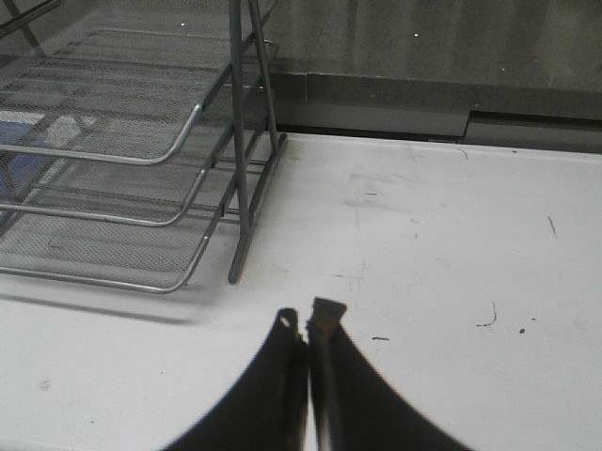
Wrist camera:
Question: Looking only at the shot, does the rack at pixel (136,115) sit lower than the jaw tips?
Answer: no

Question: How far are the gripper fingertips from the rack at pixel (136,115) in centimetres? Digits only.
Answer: 34.9

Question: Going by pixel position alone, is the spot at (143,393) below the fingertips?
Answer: yes

